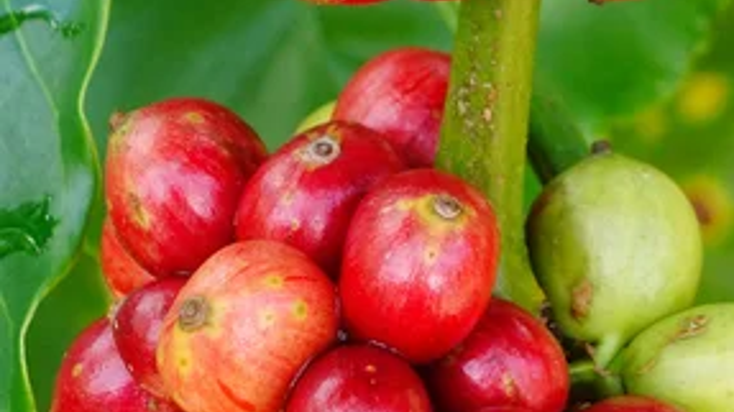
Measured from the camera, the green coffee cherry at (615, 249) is 23.2 centimetres away.
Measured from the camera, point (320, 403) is 20.5 centimetres away.
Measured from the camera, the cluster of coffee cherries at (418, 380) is 21.0 centimetres away.
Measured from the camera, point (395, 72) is 24.4 centimetres away.
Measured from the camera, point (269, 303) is 20.8 centimetres away.
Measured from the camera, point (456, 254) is 20.8 centimetres away.
